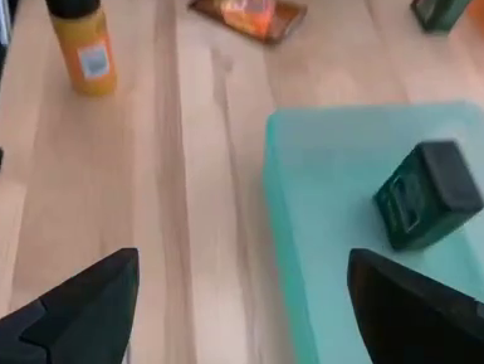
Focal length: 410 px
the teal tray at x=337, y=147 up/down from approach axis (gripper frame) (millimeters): 37 down
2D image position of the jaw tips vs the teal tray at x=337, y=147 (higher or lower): lower
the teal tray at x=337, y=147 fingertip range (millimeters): 287
